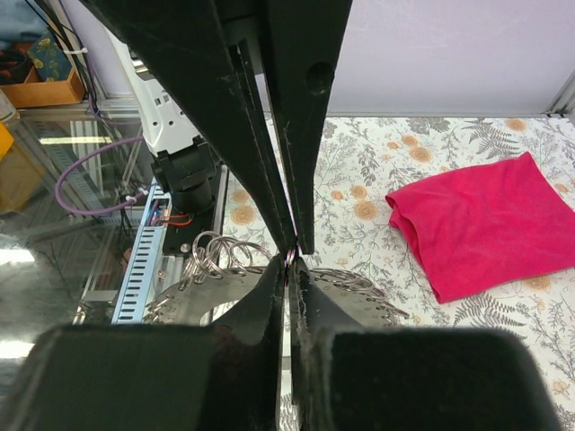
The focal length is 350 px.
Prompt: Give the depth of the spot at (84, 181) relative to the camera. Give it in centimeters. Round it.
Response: Somewhere near 62 centimeters.

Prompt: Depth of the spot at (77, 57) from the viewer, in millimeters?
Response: About 667 millimeters.

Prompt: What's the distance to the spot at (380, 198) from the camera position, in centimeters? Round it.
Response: Looks like 60 centimeters.

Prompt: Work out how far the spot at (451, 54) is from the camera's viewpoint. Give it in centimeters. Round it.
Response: 69 centimeters from the camera.

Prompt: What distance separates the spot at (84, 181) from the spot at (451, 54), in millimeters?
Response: About 737 millimeters.

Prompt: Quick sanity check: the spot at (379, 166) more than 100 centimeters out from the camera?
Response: no

